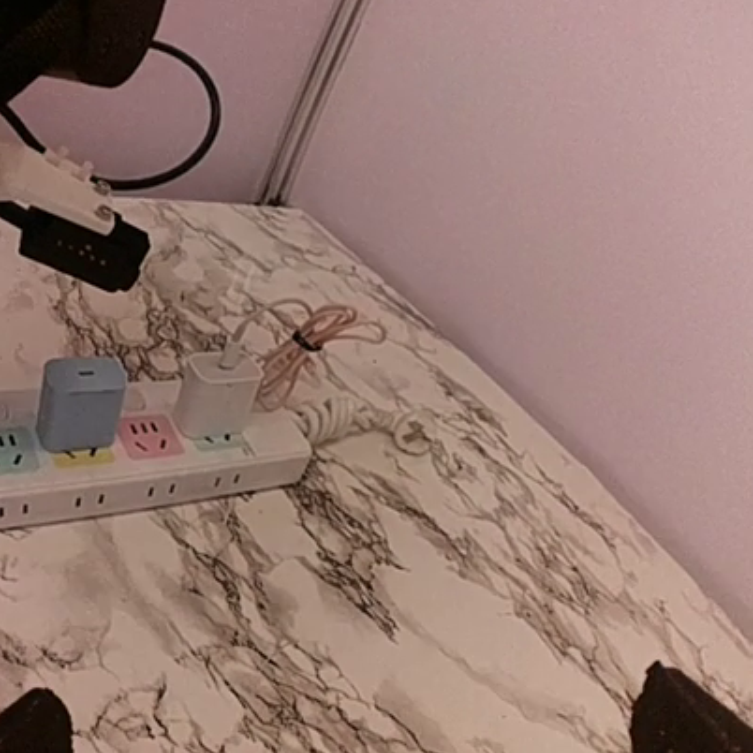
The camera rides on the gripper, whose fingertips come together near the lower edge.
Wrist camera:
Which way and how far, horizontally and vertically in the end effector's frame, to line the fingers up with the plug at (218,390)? Left: 6.7 centimeters and down: 6.2 centimeters
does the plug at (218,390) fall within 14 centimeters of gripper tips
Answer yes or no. No
